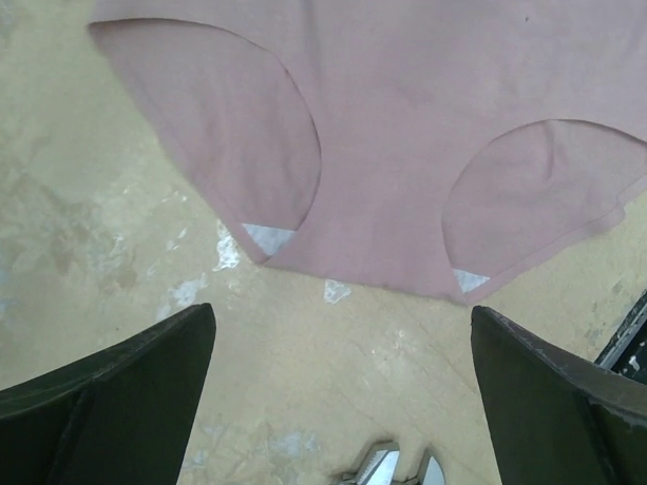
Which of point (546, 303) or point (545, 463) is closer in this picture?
point (545, 463)

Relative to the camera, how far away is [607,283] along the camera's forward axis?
0.286 metres

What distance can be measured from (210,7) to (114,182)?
11.4cm

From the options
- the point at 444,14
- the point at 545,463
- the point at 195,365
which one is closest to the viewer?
the point at 545,463

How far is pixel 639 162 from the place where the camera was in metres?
0.272

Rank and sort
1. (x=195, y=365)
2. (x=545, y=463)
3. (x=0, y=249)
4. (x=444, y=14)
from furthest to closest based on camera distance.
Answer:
(x=0, y=249) > (x=444, y=14) > (x=195, y=365) > (x=545, y=463)

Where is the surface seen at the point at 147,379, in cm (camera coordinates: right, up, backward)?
(-3.9, -3.1, -10.6)

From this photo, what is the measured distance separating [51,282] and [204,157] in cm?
11.9

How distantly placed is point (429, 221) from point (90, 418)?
22.6cm

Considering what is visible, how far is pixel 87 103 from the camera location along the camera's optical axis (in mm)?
268

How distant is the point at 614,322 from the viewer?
291 millimetres

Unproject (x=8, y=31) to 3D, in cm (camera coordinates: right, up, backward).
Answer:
(-17.1, 11.5, -26.1)

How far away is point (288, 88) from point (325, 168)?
0.166 feet

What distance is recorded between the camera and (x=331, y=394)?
0.983 feet

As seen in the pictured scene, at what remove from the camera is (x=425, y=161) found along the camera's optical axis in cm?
27.2

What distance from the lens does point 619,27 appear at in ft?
0.845

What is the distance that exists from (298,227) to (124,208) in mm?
103

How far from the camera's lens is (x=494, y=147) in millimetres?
270

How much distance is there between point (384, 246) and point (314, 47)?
0.406 feet

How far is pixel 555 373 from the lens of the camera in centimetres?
8.5

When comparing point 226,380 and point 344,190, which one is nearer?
point 344,190

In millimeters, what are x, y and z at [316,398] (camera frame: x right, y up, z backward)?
(-4, -102, -300)

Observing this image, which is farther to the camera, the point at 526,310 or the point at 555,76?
the point at 526,310
